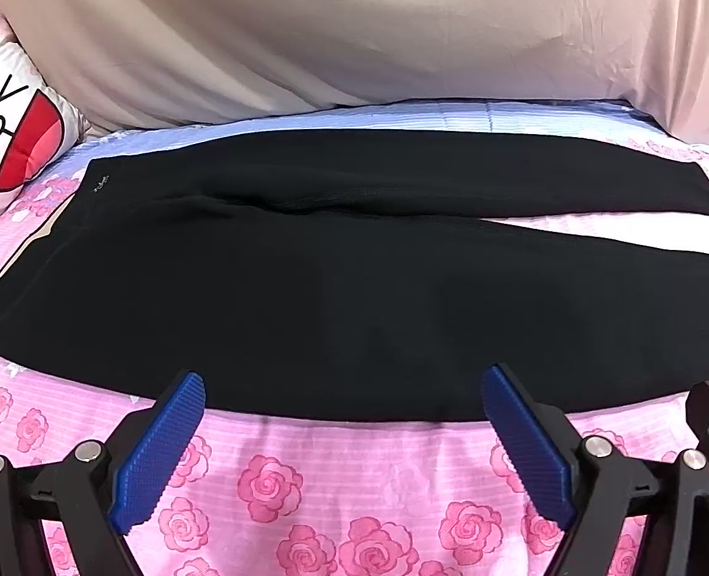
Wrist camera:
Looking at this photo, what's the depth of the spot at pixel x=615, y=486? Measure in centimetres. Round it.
roughly 6 centimetres
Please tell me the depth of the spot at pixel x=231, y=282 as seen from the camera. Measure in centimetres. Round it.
roughly 29 centimetres
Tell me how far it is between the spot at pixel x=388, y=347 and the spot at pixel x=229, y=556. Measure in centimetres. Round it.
roughly 16 centimetres
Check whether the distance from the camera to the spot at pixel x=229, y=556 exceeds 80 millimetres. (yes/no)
yes
